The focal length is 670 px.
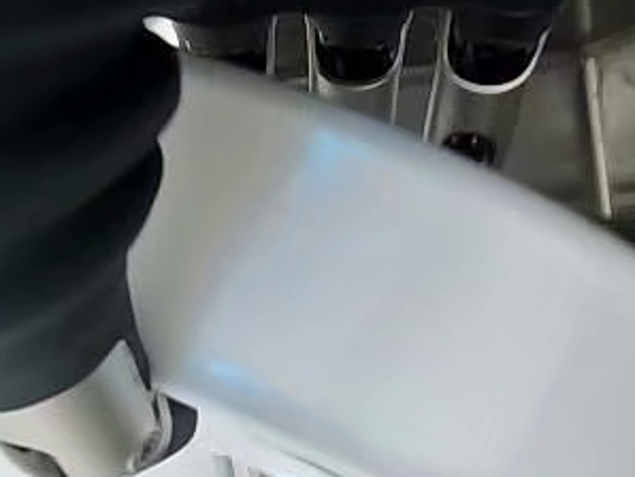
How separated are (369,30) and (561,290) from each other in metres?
0.059

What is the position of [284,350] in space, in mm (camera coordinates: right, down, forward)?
(-4, 15, 89)

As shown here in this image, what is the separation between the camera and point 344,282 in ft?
0.292

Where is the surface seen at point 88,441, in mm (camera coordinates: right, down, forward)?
(-28, 25, 80)

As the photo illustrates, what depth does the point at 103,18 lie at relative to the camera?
0.170ft

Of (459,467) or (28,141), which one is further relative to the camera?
(459,467)

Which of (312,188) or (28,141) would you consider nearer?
(28,141)

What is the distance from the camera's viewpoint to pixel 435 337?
0.089 metres

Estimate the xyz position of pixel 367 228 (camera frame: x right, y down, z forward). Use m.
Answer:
(0.007, -0.001, 0.088)

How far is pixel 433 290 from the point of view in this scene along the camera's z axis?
89 millimetres

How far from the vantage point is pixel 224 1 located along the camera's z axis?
0.087 m

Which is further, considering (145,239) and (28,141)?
(145,239)

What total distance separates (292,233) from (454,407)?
3.2 centimetres

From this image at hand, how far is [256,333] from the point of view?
3.49 inches

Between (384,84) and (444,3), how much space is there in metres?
0.055

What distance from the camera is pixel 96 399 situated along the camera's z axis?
0.077 meters

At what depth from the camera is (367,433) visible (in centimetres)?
9.0

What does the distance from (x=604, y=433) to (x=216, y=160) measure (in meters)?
0.063

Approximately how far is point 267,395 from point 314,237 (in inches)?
0.88

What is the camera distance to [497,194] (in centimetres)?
8.9

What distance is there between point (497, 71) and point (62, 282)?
97 millimetres
